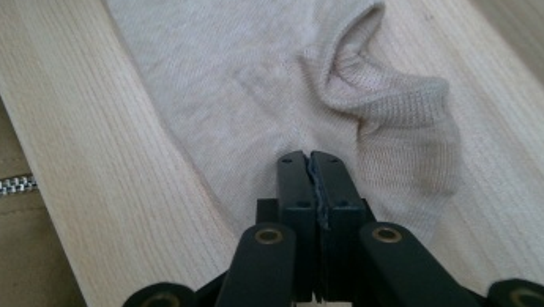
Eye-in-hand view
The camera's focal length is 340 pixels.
estimated depth of pixel column 491, row 181 = 11 centimeters
lens-to-pixel column 394, row 41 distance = 12 centimeters
distance from pixel column 475, row 268 to pixel column 44, row 140 = 16 centimeters
pixel column 336, row 139 depth value = 11 centimeters
